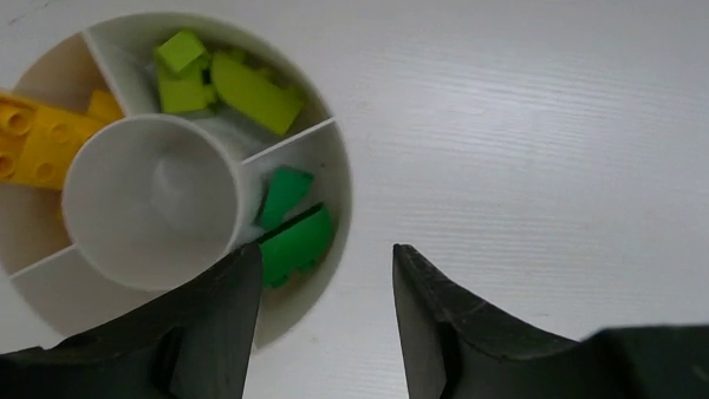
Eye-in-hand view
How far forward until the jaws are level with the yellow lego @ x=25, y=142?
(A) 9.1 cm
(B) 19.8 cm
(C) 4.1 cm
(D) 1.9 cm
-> (C) 4.1 cm
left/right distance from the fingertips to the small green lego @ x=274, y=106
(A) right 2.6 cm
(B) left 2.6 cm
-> (B) left 2.6 cm
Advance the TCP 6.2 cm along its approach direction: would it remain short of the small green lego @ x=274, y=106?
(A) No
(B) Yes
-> (B) Yes
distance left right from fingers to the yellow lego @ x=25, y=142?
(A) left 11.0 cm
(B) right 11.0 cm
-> (A) left 11.0 cm
